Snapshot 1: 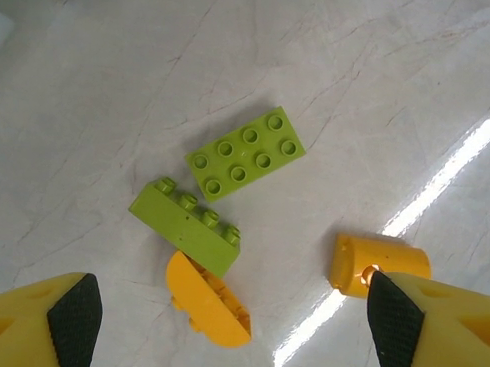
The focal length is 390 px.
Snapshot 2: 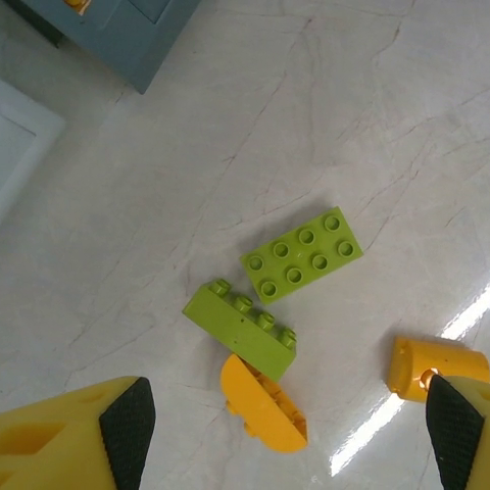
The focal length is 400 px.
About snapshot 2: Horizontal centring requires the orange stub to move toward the left.
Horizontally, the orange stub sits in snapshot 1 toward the right.
